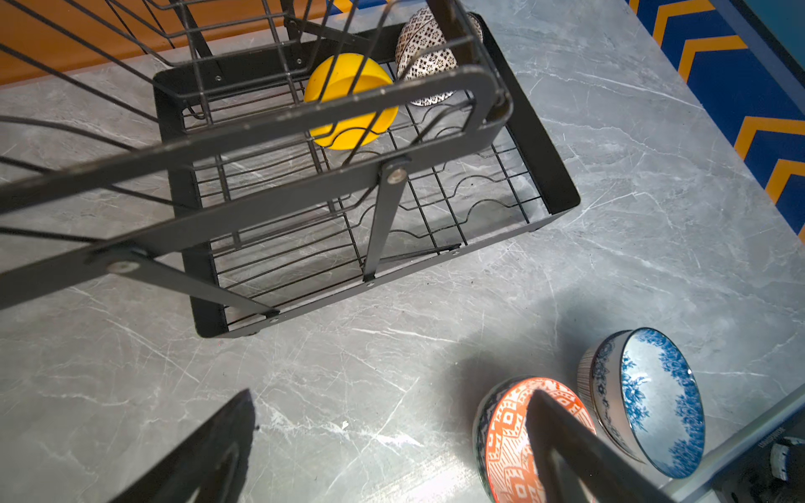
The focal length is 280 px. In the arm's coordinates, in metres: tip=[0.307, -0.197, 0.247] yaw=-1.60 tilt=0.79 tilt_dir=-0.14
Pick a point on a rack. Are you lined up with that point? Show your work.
Rack: at (468, 198)
Spot straight below the gripper: (367, 365)
Gap right in the image ≈ 0.129 m
Gap up in the image ≈ 0.194 m
Image right, in the arm's axes = (cos(yaw), sin(yaw)) = (cos(-1.60), sin(-1.60)) = (-0.029, -1.000)
Image up, in the arm's axes = (-sin(yaw), cos(yaw)) = (1.000, -0.029)
Move = gap right × image right + gap up × image up = 0.129 × (-0.029, -1.000) + 0.194 × (1.000, -0.029) = (0.190, -0.135) m
Target = tip + move = (0.307, -0.197) + (0.190, -0.135) = (0.497, -0.332) m
Length of the move = √(0.190² + (-0.135)²) = 0.233 m
Lined up (within 0.02 m)? 0.233 ≥ 0.02, so no
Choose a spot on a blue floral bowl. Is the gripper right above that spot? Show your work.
Blue floral bowl: at (638, 388)
Spot straight below the gripper: (367, 365)
Gap right in the image ≈ 0.298 m
Gap up in the image ≈ -0.025 m
Image right, in the arm's axes = (cos(yaw), sin(yaw)) = (cos(-1.60), sin(-1.60)) = (-0.029, -1.000)
Image up, in the arm's axes = (-sin(yaw), cos(yaw)) = (1.000, -0.029)
Move = gap right × image right + gap up × image up = 0.298 × (-0.029, -1.000) + (-0.025) × (1.000, -0.029) = (-0.034, -0.297) m
Target = tip + move = (0.307, -0.197) + (-0.034, -0.297) = (0.273, -0.494) m
Length of the move = √((-0.034)² + (-0.297)²) = 0.299 m
Lined up (within 0.02 m)? 0.299 ≥ 0.02, so no
